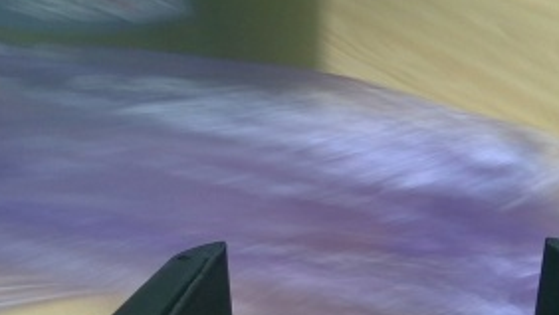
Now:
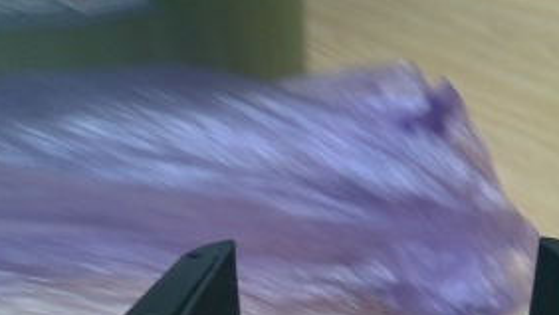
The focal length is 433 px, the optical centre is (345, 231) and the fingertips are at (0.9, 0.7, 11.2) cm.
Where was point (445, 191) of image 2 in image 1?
[465, 188]
